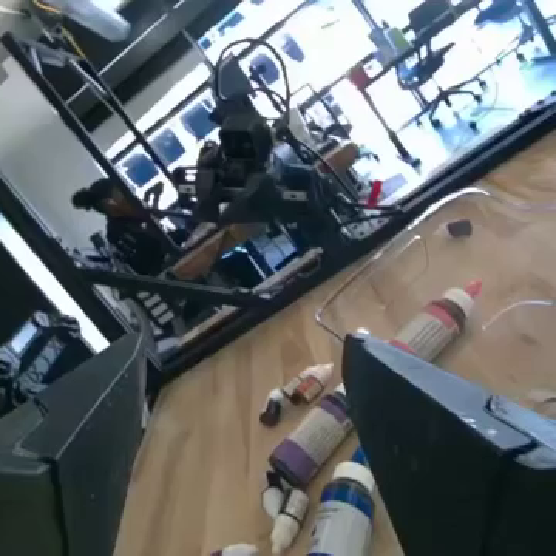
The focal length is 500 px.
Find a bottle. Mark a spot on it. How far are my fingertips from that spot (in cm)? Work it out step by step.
Where the fingertips would meet: at (256, 362), depth: about 10.9 cm
Bottle: at (345, 515), depth: about 32.8 cm
Ahead = object depth - fingertip depth = 32.8 - 10.9 = 21.9 cm
Right of the fingertips: about 8.0 cm
Down from the fingertips: about 13.8 cm
Straight-line distance = sqrt(ahead^2 + right^2 + down^2) = sqrt(21.9^2 + 8.0^2 + 13.8^2) = 27.1 cm
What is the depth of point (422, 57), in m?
3.390
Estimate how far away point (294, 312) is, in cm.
70.7
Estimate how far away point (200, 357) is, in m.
0.808
